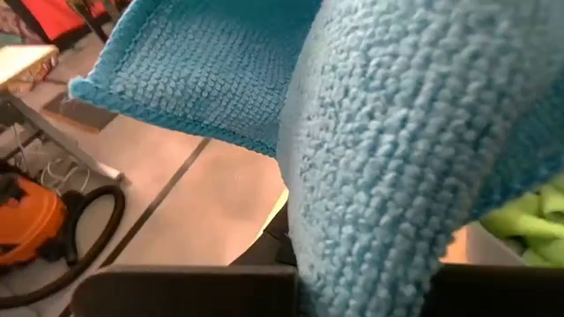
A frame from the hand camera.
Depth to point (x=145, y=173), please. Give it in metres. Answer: 2.02
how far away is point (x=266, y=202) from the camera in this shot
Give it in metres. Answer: 1.55
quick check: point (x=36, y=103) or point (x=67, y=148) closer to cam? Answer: point (x=67, y=148)
